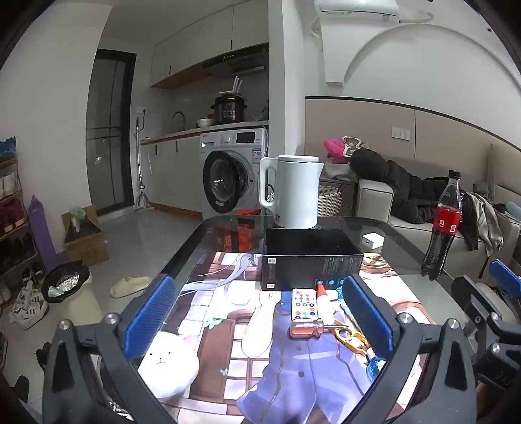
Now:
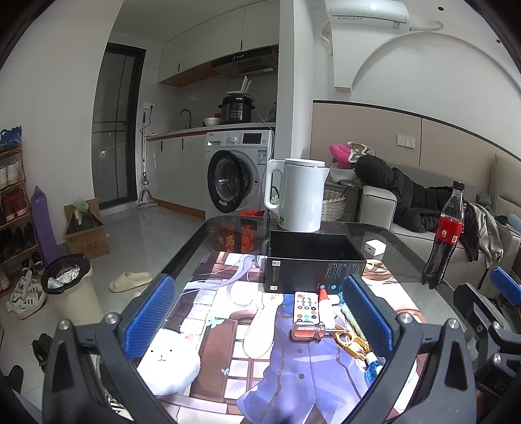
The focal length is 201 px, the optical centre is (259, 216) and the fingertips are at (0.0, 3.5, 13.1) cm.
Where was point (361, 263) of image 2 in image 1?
[358, 257]
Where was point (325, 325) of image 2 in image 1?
[323, 322]
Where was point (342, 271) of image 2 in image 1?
[339, 266]
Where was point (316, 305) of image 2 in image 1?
[314, 301]
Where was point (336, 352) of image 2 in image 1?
[336, 348]
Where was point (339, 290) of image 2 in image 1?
[337, 285]
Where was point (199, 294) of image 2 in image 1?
[196, 295]
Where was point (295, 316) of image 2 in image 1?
[293, 313]
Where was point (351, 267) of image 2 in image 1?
[348, 261]
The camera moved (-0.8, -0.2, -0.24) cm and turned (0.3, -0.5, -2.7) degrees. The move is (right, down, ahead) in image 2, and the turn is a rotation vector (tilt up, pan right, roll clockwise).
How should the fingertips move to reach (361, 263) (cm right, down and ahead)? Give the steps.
Match in image 1: (358, 257)
Lens distortion: too large to triangulate
Depth ~ 30.8 cm
Right of the camera ~ 17.7 cm
Down from the camera ~ 8.0 cm
Offset = (right, down, depth) - fingertips = (17.7, 8.0, 30.8) - (0.0, 3.5, 13.1) = (17.7, 4.5, 17.7) cm
Is that point where the fingertips would close? no
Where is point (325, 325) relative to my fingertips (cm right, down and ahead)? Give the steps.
Match in image 1: (323, 322)
Lens distortion: too large to triangulate
Depth ~ 25.0 cm
Right of the camera ~ 9.6 cm
Down from the camera ~ 15.9 cm
Offset = (right, down, depth) - fingertips = (9.6, 15.9, 25.0) - (0.0, 3.5, 13.1) = (9.6, 12.4, 11.9) cm
Is that point where the fingertips would close? no
